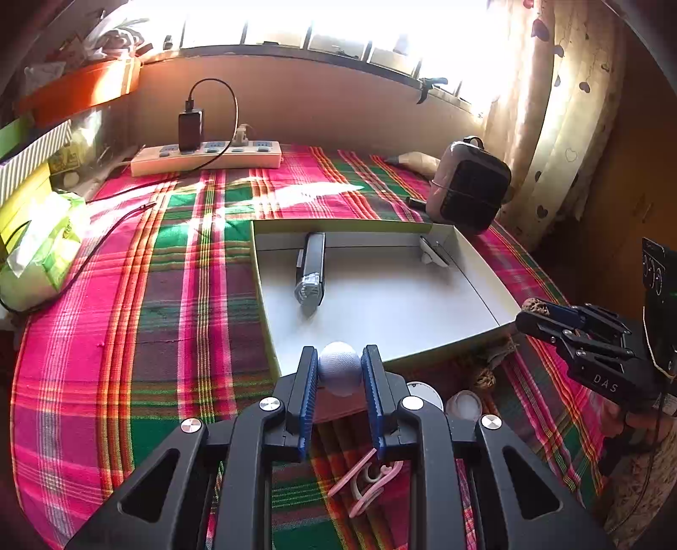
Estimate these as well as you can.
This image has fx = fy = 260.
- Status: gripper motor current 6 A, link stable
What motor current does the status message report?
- 6 A
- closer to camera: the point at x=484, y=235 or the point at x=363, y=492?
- The point at x=363, y=492 is closest.
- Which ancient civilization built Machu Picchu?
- Machu Picchu was built by the Inca.
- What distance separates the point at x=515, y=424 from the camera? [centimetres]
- About 16.8 cm from the camera.
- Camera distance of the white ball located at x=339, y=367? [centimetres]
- Depth: 10.8 cm.
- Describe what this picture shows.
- A black gripper holds a small white ball near a shallow open box on a table with a bright plaid cloth, with a power strip, other items and a window behind, and a second gripper at the right.
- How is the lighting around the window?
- It is very bright and overexposed, with strong daylight coming in.
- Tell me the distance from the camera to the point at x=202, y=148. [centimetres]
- Close to 33.5 cm.
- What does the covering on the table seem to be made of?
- It seems to be made of woven fabric.
